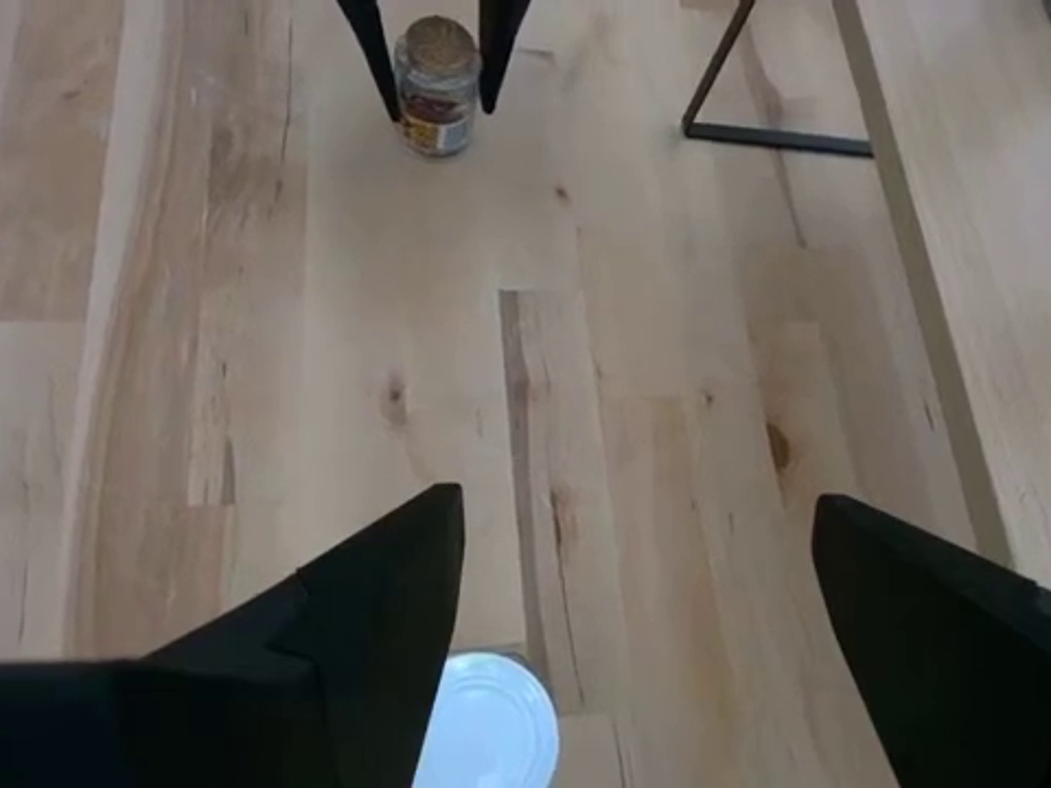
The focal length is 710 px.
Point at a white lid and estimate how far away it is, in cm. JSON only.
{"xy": [493, 725], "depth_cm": 18.7}
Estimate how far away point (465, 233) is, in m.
0.358
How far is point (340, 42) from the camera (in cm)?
37.9
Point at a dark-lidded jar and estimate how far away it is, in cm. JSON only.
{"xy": [434, 51], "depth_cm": 32.4}
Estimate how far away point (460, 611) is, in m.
0.297
